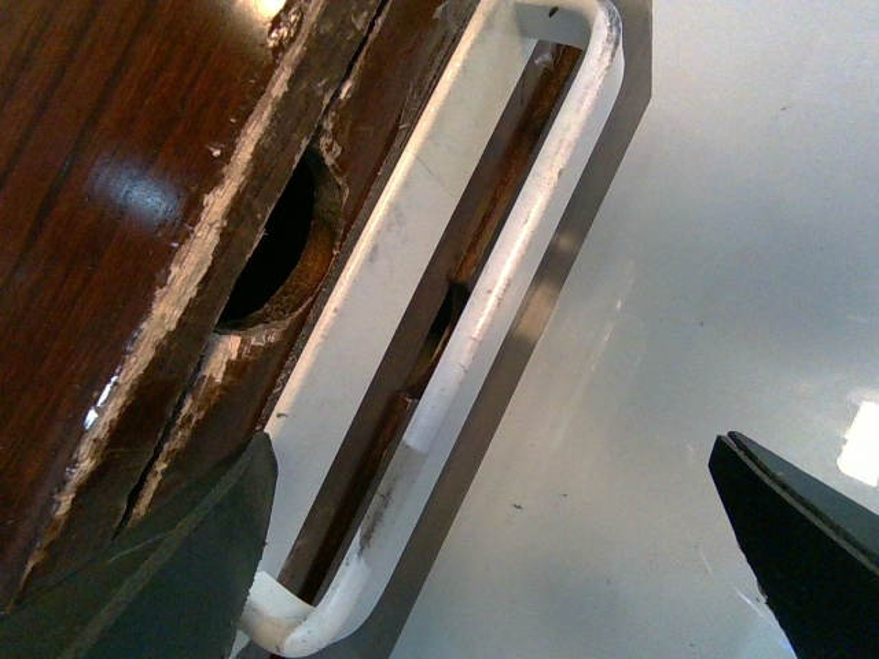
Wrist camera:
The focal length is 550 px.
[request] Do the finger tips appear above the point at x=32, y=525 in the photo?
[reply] yes
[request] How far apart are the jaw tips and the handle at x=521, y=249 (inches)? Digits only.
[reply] 1.7
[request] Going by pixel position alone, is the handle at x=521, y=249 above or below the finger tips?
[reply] above
